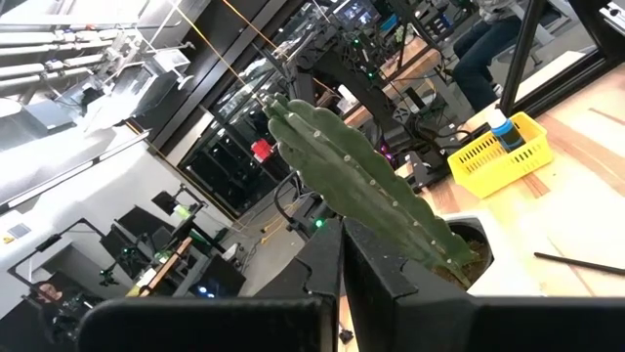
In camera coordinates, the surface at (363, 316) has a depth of 7.8 cm.
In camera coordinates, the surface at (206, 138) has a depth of 480.5 cm.
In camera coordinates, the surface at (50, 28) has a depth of 284.8 cm.
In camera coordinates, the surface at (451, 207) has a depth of 61.2 cm.
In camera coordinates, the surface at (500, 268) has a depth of 27.5 cm.
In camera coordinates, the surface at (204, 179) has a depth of 501.6 cm.
